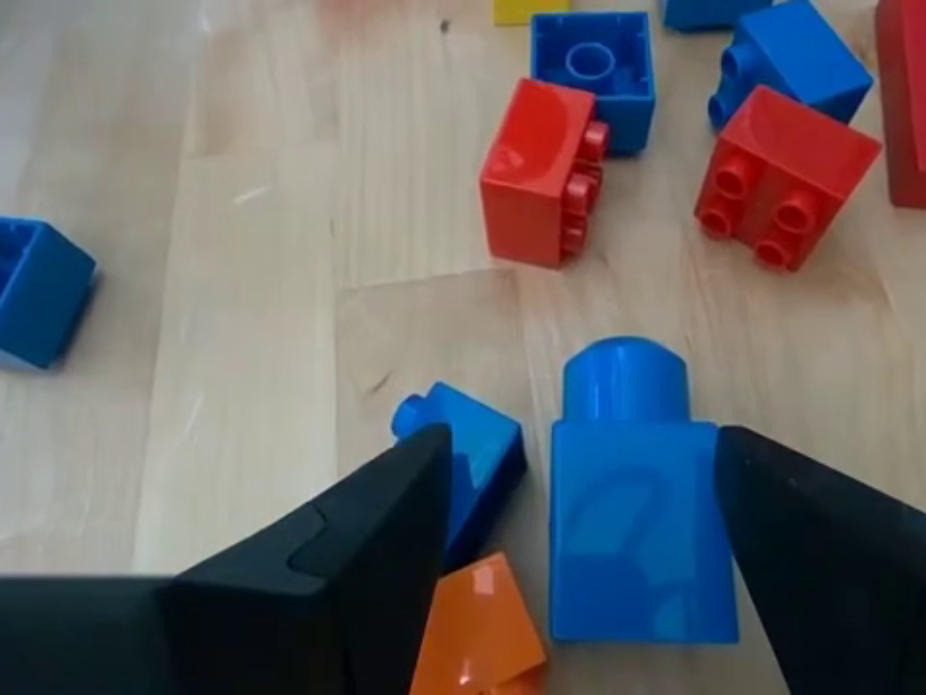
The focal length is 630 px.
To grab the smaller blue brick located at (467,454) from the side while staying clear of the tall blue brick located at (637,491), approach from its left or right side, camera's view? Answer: Left.
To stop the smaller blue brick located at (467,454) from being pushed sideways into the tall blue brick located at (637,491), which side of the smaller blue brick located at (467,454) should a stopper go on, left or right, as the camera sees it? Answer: Right.
